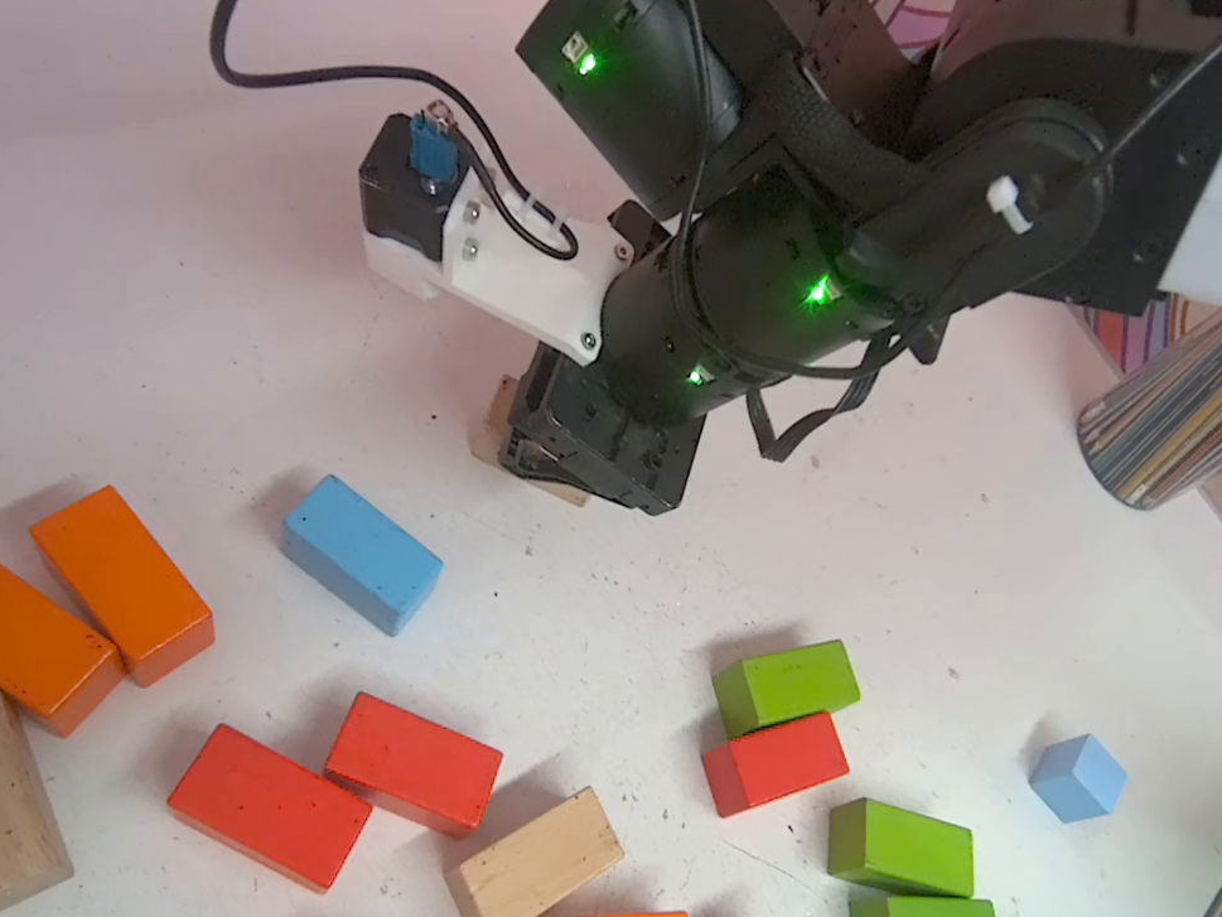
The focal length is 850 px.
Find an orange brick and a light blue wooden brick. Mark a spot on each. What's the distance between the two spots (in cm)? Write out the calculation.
Orange brick: pixel (98, 543), depth ≈ 30.0 cm
Light blue wooden brick: pixel (342, 537), depth ≈ 33.9 cm
Offset in the image plane ≈ 7.3 cm
Depth offset = 33.9 - 30.0 = 3.9 cm
Straight-line distance = √(offset in the image plane² + depth offset²) = √(7.3² + 3.9²) = 8.3 cm
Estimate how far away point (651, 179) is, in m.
0.25
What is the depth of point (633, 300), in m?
0.30
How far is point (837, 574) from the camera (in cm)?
46.4
